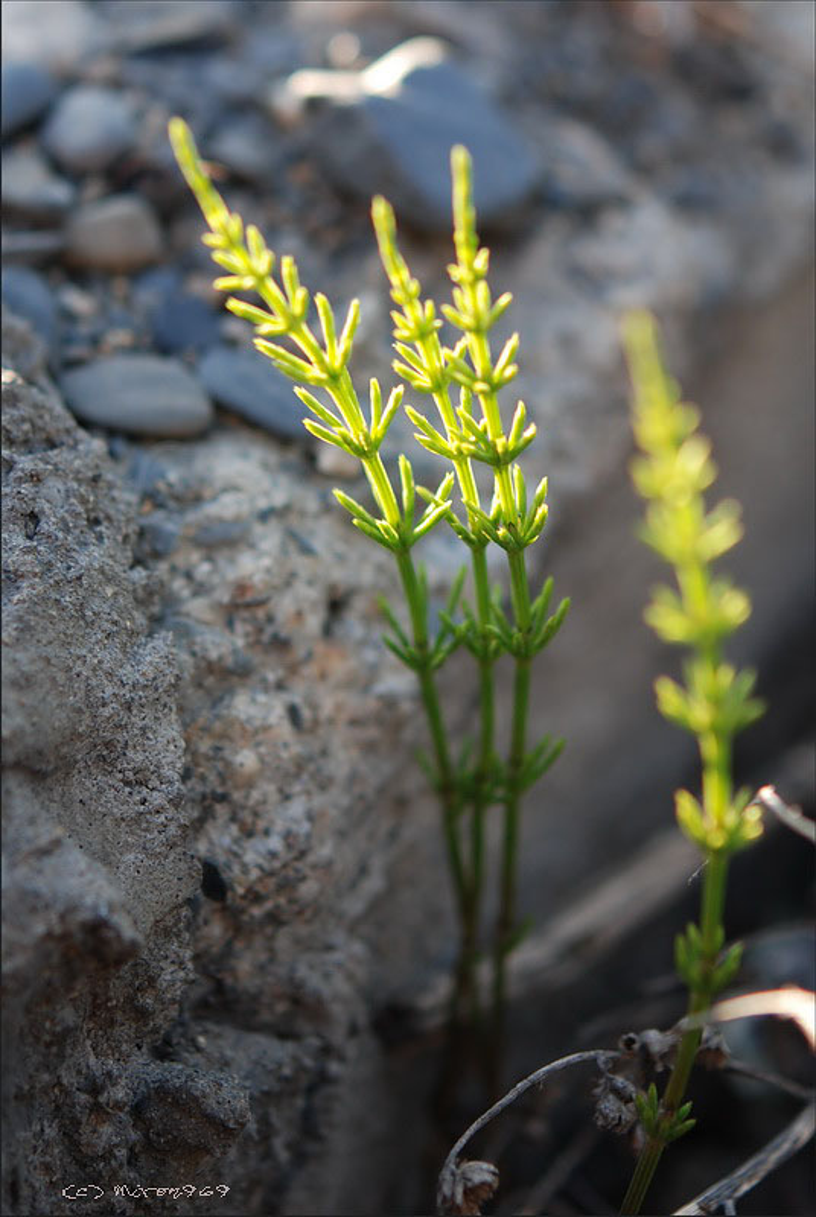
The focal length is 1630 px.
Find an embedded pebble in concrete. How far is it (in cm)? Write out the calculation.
Location: (416, 136)
Edges: (288, 81), (535, 184)
Span in pixels = sqrt((535 - 288)^2 + (184 - 81)^2) = 268 px
Actual span ≈ 4.6 cm
Distance from the camera = focal length * actual span / span in pixels = 1630 * 4.6 / 268 = 28.0 cm
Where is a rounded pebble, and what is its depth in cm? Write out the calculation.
Location: (137, 396)
Edges: (60, 382), (212, 408)
Span in pixels = sqrt((212 - 60)^2 + (408 - 382)^2) = 154 px
Actual span ≈ 2.2 cm
Distance from the camera = focal length * actual span / span in pixels = 1630 * 2.2 / 154 = 23.3 cm
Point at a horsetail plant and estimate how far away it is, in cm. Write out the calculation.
Location: (405, 522)
Edges: (177, 119), (497, 1032)
Span in pixels = sqrt((497 - 177)^2 + (1032 - 119)^2) = 967 px
Actual span ≈ 11.2 cm
Distance from the camera = focal length * actual span / span in pixels = 1630 * 11.2 / 967 = 18.9 cm
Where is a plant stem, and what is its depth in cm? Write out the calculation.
Location: (512, 811)
Edges: (498, 1080), (521, 556)
Span in pixels = sqrt((521 - 498)^2 + (1080 - 556)^2) = 525 px
Actual span ≈ 7.0 cm
Distance from the camera = focal length * actual span / span in pixels = 1630 * 7.0 / 525 = 21.7 cm
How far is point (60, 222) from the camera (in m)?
0.254
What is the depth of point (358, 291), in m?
0.272
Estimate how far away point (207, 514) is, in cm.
22.9
